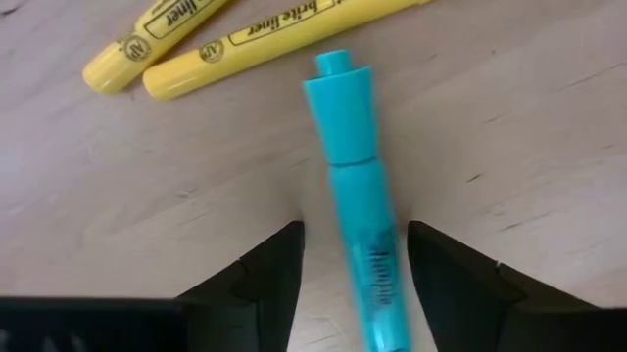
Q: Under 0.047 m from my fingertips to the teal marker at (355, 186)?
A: Yes.
